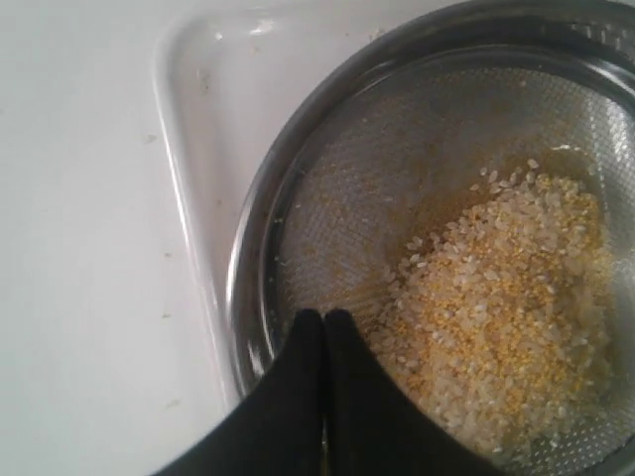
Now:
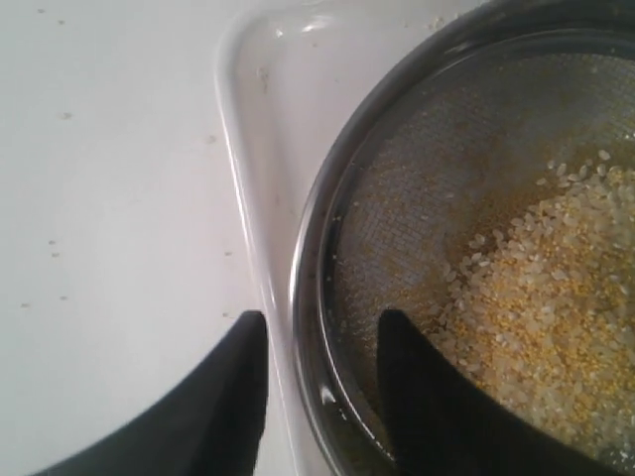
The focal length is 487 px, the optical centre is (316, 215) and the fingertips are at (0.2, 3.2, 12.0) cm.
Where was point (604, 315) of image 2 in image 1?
[533, 313]
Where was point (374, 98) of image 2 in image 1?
[311, 103]
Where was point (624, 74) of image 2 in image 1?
[551, 88]
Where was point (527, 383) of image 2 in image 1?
[462, 377]
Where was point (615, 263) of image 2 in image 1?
[543, 264]
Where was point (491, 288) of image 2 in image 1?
[428, 287]
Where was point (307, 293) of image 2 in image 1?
[247, 293]
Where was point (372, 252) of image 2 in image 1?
[314, 253]
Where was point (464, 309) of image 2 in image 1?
[403, 308]
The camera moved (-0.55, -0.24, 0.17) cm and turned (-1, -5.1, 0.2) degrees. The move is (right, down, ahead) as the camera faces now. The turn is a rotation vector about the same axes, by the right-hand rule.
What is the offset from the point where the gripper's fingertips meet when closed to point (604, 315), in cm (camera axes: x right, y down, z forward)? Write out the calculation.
Same point in image 1: (533, 313)
Lens distortion: small
With the camera's turn undone = (533, 313) rotated by (1, 5.1, -0.2) degrees = (587, 308)
Shift in x = 587 − 604 = -17 px
Pixels from centre = 587 − 316 = 271 px
Depth = (focal length × move right − pixels from centre × move ahead) ÷ shift = (487 × (-0.55) − 271 × 0.17) ÷ (-17) = (-267.85 − 46.07) ÷ (-17) = -313.92 ÷ (-17) = 18.5 cm
Right of the camera = (x − centre x) × depth ÷ focal length = (604 − 316) × 18.5 ÷ 487 = 10.9 cm
Down from the camera = (y − centre y) × depth ÷ focal length = (315 − 215) × 18.5 ÷ 487 = 3.8 cm
From the fingertips = (right, down, depth) − fingertips = (10.9, 3.8, 18.5) − (0.2, 3.2, 12.0) = (10.7, 0.6, 6.5) cm
Between the fingers? no
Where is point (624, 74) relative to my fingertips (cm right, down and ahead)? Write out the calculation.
Same point in image 1: (551, 88)
Lens distortion: small
With the camera's turn undone = (551, 88) rotated by (1, 5.1, -0.2) degrees = (608, 71)
Shift in x = 608 − 624 = -16 px
Pixels from centre = 608 − 316 = 292 px
Depth = (focal length × move right − pixels from centre × move ahead) ÷ shift = (487 × (-0.55) − 292 × 0.17) ÷ (-16) = (-267.85 − 49.64) ÷ (-16) = -317.49 ÷ (-16) = 19.8 cm
Right of the camera ≈ 12.3 cm
Down from the camera ≈ -5.7 cm
From the fingertips = (right, down, depth) − fingertips = (12.3, -5.7, 19.8) − (0.2, 3.2, 12.0) = (12.1, -8.9, 7.8) cm
Between the fingers? no
